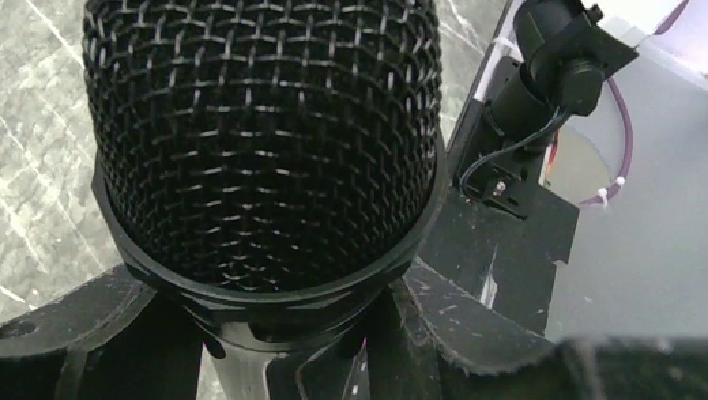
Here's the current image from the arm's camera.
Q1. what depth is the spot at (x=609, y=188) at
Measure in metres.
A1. 0.560 m

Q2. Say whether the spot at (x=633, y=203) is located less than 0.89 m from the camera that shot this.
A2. yes

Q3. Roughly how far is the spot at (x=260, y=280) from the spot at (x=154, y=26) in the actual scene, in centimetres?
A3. 4.0 cm

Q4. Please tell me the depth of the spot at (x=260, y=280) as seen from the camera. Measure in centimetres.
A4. 8.5 cm

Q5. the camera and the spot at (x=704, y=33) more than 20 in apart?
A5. yes

